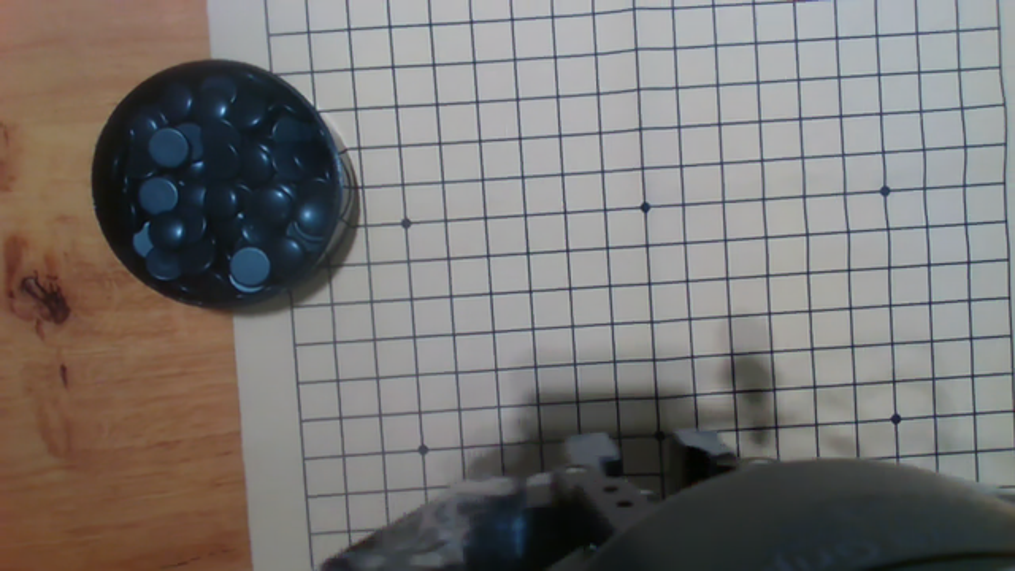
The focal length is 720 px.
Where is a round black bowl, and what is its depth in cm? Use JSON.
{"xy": [222, 181], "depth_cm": 38.6}
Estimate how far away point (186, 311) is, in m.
0.428
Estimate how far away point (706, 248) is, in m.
0.426
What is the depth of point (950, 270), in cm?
42.7
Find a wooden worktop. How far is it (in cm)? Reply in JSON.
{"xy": [95, 381], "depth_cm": 43.0}
